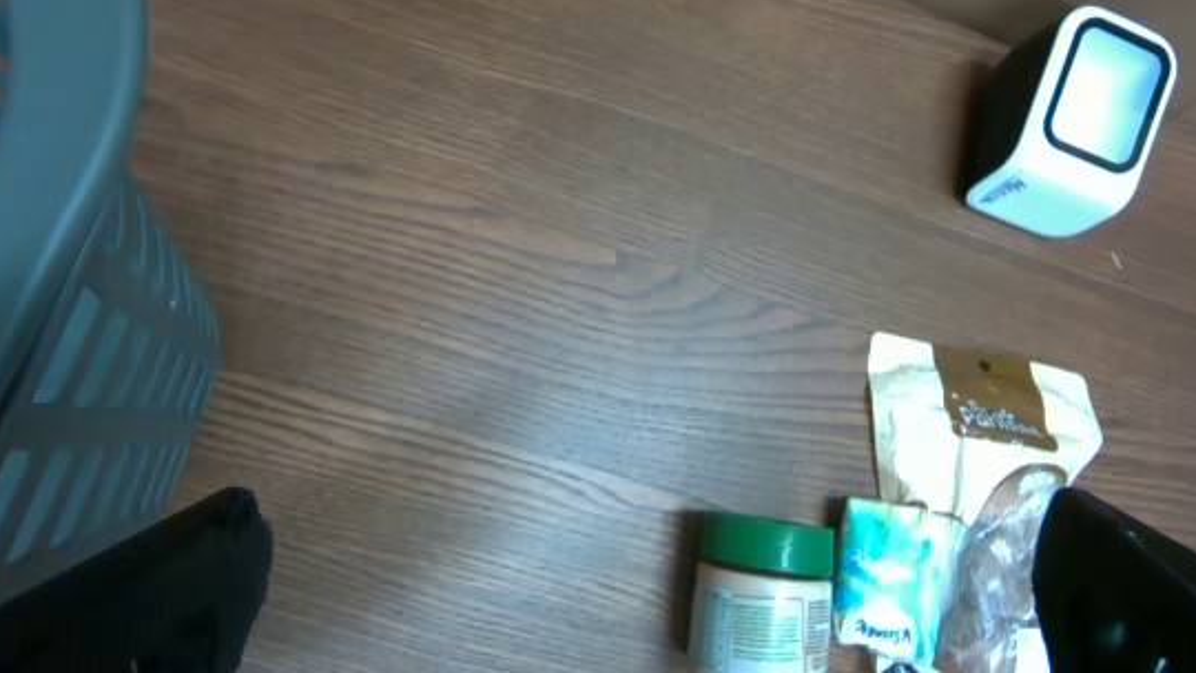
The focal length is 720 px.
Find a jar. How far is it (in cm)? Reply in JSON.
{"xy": [760, 616], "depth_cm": 33.4}
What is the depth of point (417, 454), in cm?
37.1
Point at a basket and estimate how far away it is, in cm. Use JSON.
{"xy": [23, 284], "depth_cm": 10.1}
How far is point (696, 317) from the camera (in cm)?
42.8
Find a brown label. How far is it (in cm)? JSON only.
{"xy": [986, 381], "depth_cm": 45.3}
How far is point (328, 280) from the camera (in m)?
0.380
